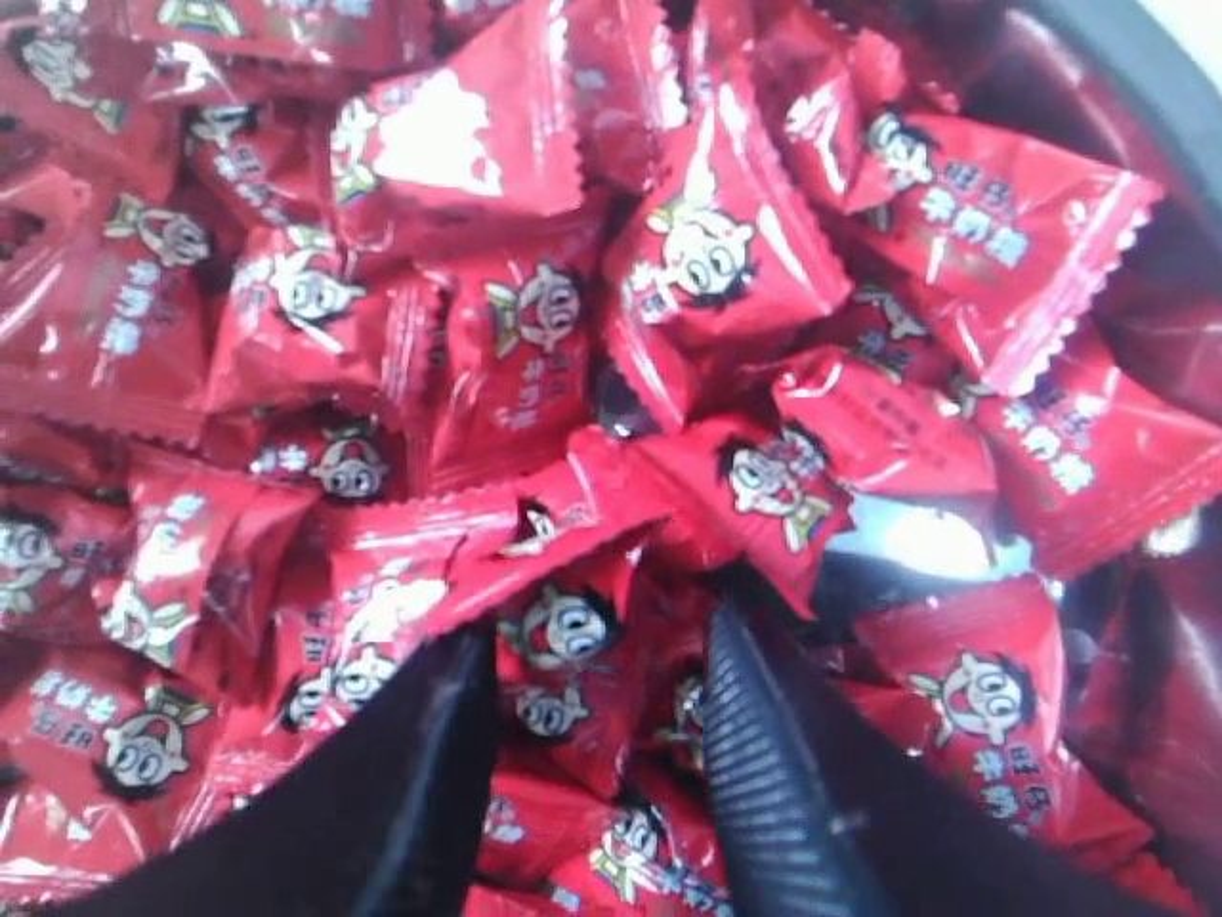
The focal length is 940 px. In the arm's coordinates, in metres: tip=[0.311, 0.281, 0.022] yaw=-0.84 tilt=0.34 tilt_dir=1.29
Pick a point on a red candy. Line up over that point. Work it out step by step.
Red candy: at (1100, 463)
Going straight down, the gripper lands at: (628, 620)
Offset right in the picture ≈ 0.062 m
Offset up in the picture ≈ 0.027 m
Picture right, in the arm's axes = (cos(yaw), sin(yaw)) = (cos(-0.84), sin(-0.84)) = (0.667, -0.745)
Picture up, in the arm's axes = (-sin(yaw), cos(yaw)) = (0.745, 0.667)
Move = offset right * picture right + offset up * picture up = 0.062 * (0.667, -0.745) + 0.027 * (0.745, 0.667) = (0.061, -0.028) m
Target = tip + move = (0.311, 0.281) + (0.061, -0.028) = (0.372, 0.253) m
Distance to move = sqrt(0.061^2 + (-0.028)^2) = 0.067 m
Lined up before moving (within 0.02 m)? 0.067 >= 0.02, so no
